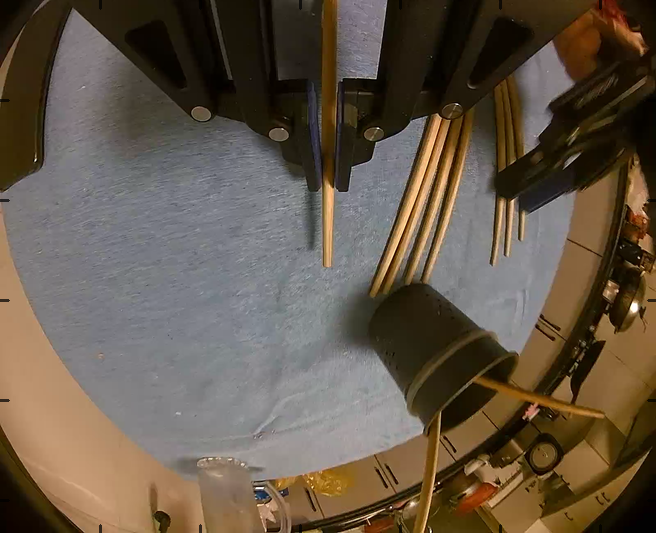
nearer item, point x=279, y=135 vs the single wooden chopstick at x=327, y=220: point x=279, y=135
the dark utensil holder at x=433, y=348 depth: 13.3 centimetres
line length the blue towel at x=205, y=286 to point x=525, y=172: 20.7 centimetres
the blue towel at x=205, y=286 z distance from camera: 14.5 centimetres
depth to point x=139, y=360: 14.6 centimetres
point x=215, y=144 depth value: 11.7 centimetres
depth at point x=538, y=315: 35.6 centimetres
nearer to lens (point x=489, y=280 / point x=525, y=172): point x=525, y=172
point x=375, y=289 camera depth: 18.3 centimetres
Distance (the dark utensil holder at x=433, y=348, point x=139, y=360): 22.0 centimetres
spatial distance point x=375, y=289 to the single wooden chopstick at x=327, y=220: 7.4 centimetres
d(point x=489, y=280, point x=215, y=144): 28.2 centimetres
